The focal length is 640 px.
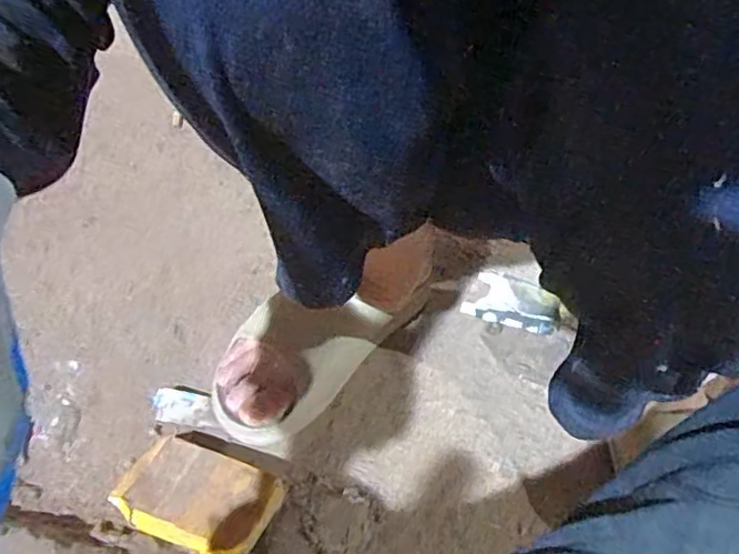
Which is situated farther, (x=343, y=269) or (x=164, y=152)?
(x=164, y=152)

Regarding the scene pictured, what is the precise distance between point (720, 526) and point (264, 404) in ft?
1.02

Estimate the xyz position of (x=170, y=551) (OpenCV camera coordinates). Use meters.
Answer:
(-0.124, 0.171, 0.396)

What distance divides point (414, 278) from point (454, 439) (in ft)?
0.42

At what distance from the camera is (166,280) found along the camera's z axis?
58.7cm

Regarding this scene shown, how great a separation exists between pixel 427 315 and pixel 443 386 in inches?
3.20

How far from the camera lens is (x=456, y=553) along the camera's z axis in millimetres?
417

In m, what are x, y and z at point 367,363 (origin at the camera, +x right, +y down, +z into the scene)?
(-0.001, 0.071, 0.520)

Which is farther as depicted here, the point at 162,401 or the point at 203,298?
the point at 203,298

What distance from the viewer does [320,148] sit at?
24.9cm

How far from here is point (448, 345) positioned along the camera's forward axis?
0.55m

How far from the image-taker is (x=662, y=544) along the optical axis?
0.742 ft

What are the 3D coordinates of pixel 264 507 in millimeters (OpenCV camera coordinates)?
(-67, 147, 406)

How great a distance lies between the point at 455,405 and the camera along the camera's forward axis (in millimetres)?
503

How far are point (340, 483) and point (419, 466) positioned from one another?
0.06 metres

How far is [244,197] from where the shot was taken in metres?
0.68

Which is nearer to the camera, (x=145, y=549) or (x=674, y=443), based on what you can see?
(x=674, y=443)

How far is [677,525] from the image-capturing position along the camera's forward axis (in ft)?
0.75

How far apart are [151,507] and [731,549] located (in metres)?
0.33

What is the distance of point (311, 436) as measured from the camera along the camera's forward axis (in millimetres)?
473

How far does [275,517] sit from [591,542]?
238 mm

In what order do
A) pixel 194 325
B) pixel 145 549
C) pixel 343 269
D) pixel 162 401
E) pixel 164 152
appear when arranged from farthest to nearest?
pixel 164 152
pixel 194 325
pixel 162 401
pixel 145 549
pixel 343 269

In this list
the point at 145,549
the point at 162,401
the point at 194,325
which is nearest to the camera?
the point at 145,549
